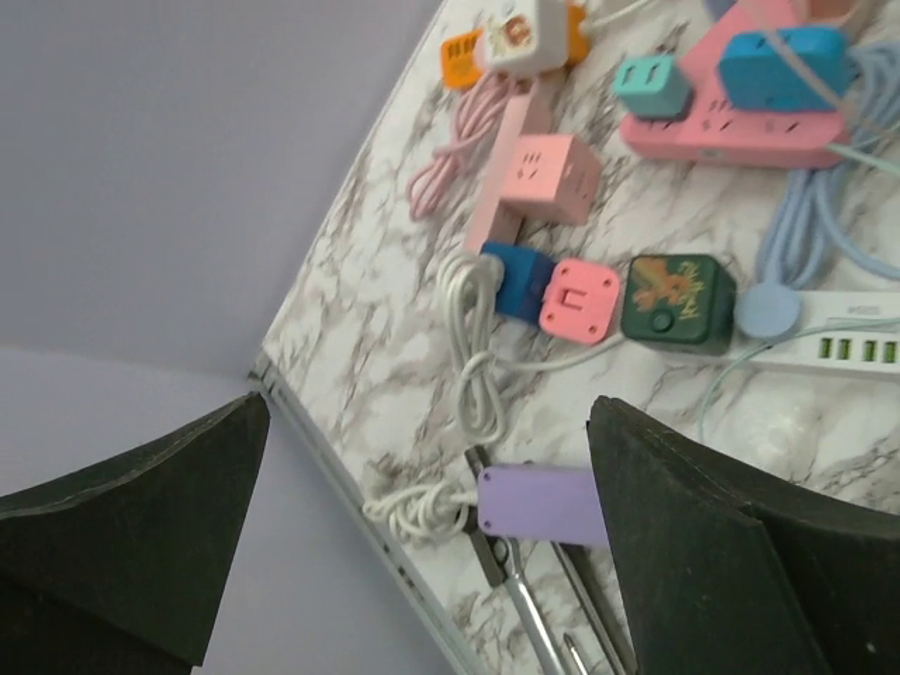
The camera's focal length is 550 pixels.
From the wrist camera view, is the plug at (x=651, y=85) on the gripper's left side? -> nope
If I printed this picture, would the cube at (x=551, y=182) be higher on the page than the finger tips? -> yep
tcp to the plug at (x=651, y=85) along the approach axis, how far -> ~28.5 cm
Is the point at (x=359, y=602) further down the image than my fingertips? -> yep
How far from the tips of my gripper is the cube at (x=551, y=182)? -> ~34.9 cm
